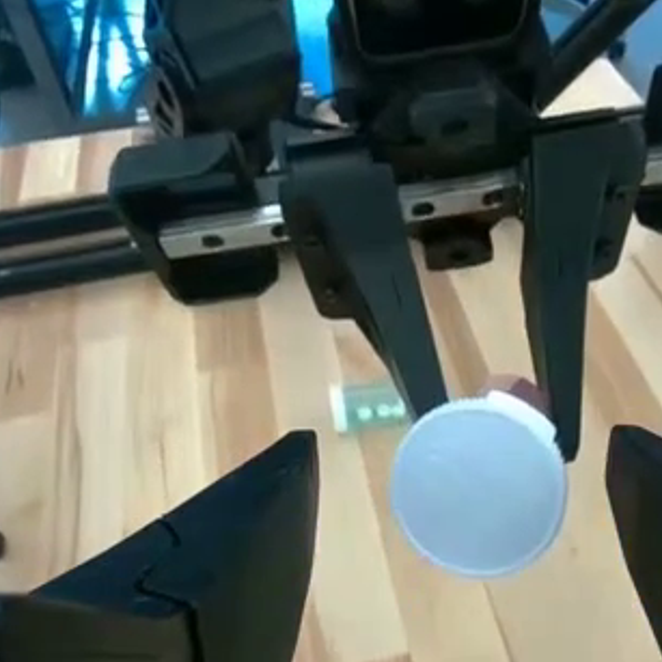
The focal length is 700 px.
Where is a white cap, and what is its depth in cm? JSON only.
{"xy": [479, 479], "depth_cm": 10.3}
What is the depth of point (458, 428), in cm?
10.3
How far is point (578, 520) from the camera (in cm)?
36.6
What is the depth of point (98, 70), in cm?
197.2
